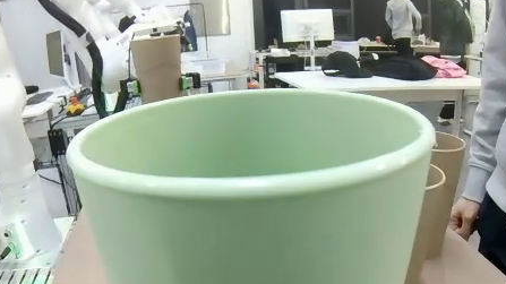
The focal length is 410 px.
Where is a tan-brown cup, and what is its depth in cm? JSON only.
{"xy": [156, 56], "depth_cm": 67.7}
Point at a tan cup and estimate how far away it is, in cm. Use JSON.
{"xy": [423, 244], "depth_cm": 39.1}
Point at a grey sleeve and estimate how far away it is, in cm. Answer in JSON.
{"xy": [494, 106], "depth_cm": 66.8}
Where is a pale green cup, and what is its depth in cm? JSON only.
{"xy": [255, 214], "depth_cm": 5.5}
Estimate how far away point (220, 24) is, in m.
5.39
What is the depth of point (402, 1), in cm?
458.6
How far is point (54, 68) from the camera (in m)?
3.07
